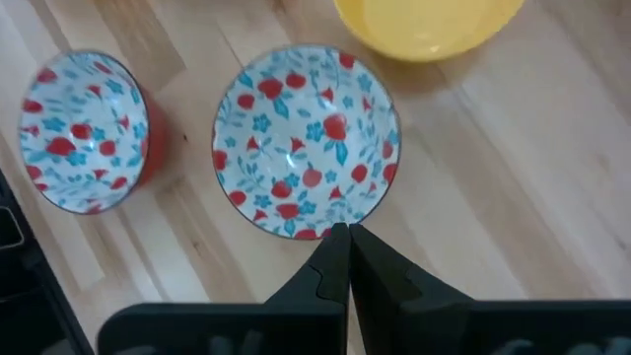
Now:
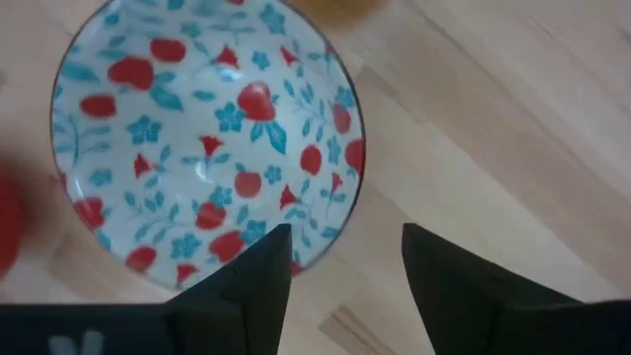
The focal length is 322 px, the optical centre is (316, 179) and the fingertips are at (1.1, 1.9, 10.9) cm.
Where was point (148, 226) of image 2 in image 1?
[245, 181]
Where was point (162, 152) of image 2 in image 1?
[265, 139]
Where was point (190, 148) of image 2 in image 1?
[283, 143]
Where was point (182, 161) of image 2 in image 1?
[275, 149]
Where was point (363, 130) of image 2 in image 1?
[398, 158]
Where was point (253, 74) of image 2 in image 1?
[340, 109]
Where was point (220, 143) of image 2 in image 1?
[303, 145]
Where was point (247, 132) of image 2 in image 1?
[323, 144]
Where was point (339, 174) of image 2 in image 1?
[375, 183]
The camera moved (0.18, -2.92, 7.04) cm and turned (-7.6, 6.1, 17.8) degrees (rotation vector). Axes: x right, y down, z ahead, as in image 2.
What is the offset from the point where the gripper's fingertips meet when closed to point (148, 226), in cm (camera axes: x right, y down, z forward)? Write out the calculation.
In image 1: (245, 181)
Lens distortion: small
Without the rotation = (245, 181) rotated by (7.6, -6.1, -17.8) degrees = (206, 166)
Disparity in y = 166 - 226 = -60 px
Pixels from centre = 166 - 179 = -13 px
Depth = (focal length * move down - pixels from centre * move ahead) / disparity = (322 * (-2.92) - (-13) * 7.04) / (-60) = (-940.24 - (-91.52)) / (-60) = -848.72 / (-60) = 14.1 cm
Right of the camera = (x - centre x) * depth / focal length = (148 - 316) * 14.1 / 322 = -7.4 cm
Down from the camera = (y - centre y) * depth / focal length = (226 - 179) * 14.1 / 322 = 2.1 cm
From the fingertips = (right, down, depth) - fingertips = (-7.4, 2.1, 14.1) - (1.1, 1.9, 10.9) = (-8.5, 0.2, 3.2) cm
Would the fingertips close on that exact spot? no
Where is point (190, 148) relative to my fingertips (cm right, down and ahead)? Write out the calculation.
In image 1: (283, 143)
Lens distortion: small
Without the rotation = (283, 143) rotated by (7.6, -6.1, -17.8) degrees = (231, 116)
Disparity in x = 231 - 190 = 41 px
Pixels from centre = 231 - 316 = -85 px
Depth = (focal length * move right - pixels from centre * move ahead) / disparity = (322 * 0.18 - (-85) * 7.04) / 41 = (57.96 - (-598.4)) / 41 = 656.36 / 41 = 16.0 cm
Right of the camera = (x - centre x) * depth / focal length = (190 - 316) * 16.0 / 322 = -6.3 cm
Down from the camera = (y - centre y) * depth / focal length = (148 - 179) * 16.0 / 322 = -1.5 cm
From the fingertips = (right, down, depth) - fingertips = (-6.3, -1.5, 16.0) - (1.1, 1.9, 10.9) = (-7.4, -3.4, 5.1) cm
Would the fingertips close on that exact spot? no
